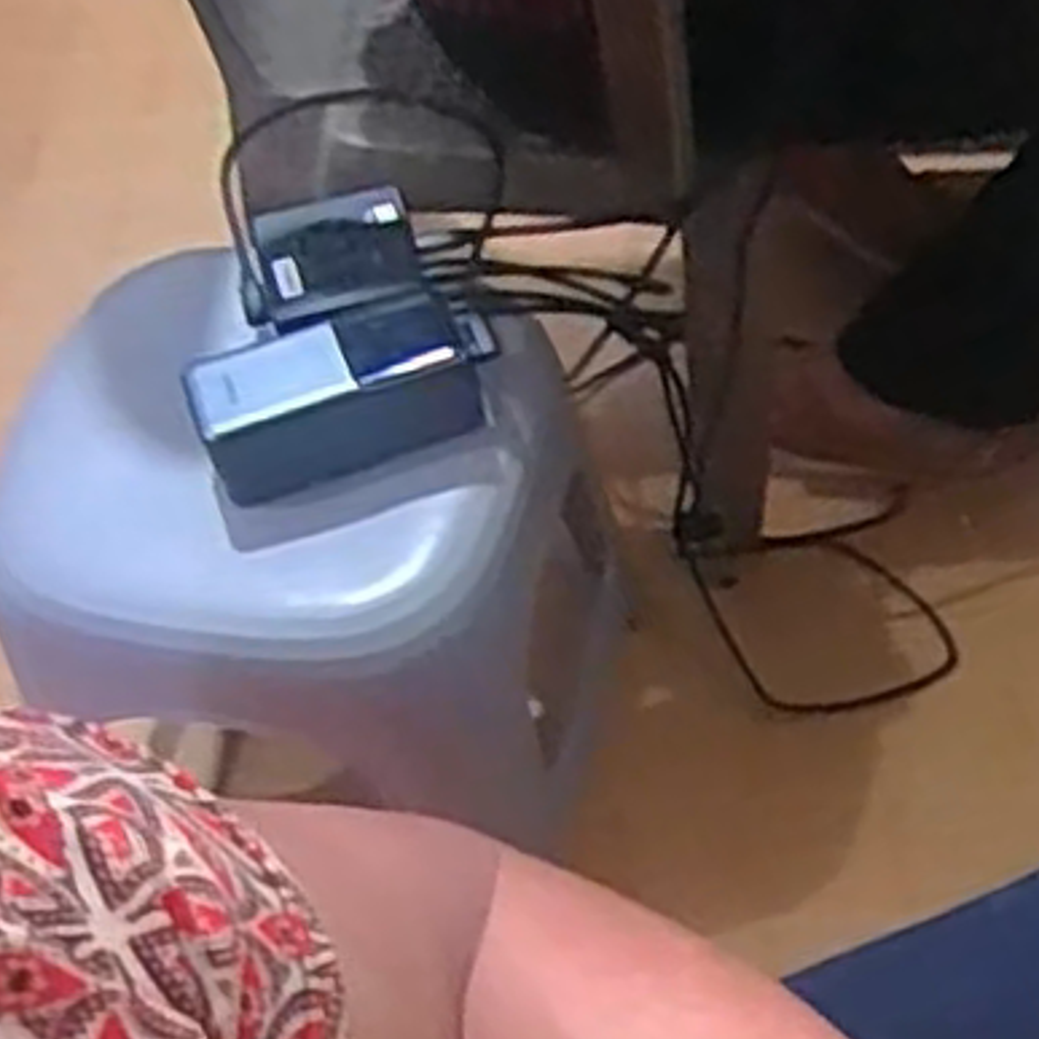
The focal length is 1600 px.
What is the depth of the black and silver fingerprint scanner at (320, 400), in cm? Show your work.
Edge pixels: (201, 444), (492, 339)
Real size ~ 14.5 cm
Size in pixels = sqrt((492 - 201)**2 + (444 - 339)**2) = 309 px
Depth = focal length * real size / size in pixels = 1600 * 14.5 / 309 = 75.1 cm
